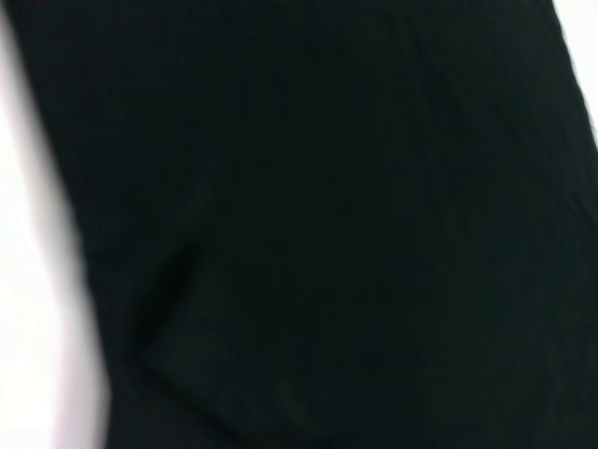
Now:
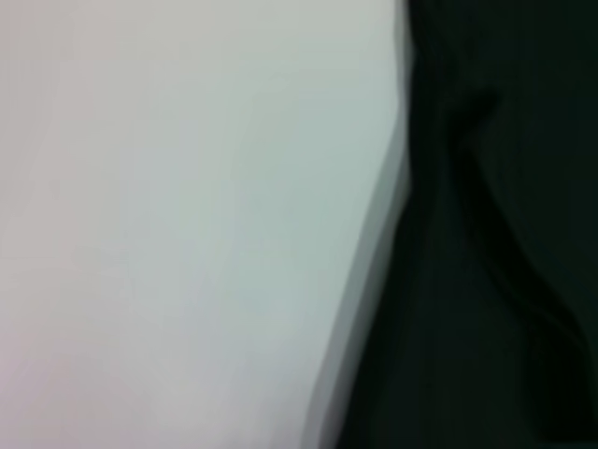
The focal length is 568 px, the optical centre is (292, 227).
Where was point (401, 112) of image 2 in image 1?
[95, 333]
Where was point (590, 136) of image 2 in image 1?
[400, 190]
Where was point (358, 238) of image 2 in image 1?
out of view
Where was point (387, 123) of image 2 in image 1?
[73, 361]
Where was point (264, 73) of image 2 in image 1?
out of view
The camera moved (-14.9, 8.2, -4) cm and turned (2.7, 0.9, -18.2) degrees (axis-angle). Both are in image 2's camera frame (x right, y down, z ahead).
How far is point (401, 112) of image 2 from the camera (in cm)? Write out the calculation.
In image 1: (95, 333)
Lens distortion: small
With the camera's turn undone = (95, 333) rotated by (-2.7, -0.9, 18.2) degrees = (56, 292)
Parallax in x = 56 - 401 = -345 px
Pixels from centre = 56 - 292 = -236 px
Depth = (focal length * move right - pixels from centre * move ahead) / parallax = (568 * (-14.9) - (-236) * (-4)) / (-345) = (-8463.2 - 944) / (-345) = -9407.2 / (-345) = 27.3 cm
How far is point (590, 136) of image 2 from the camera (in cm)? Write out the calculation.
In image 1: (400, 190)
Lens distortion: small
With the camera's turn undone = (400, 190) rotated by (-2.7, -0.9, 18.2) degrees = (393, 250)
Parallax in x = 393 - 590 = -197 px
Pixels from centre = 393 - 292 = 101 px
Depth = (focal length * move right - pixels from centre * move ahead) / parallax = (568 * (-14.9) - 101 * (-4)) / (-197) = (-8463.2 - (-404)) / (-197) = -8059.2 / (-197) = 40.9 cm
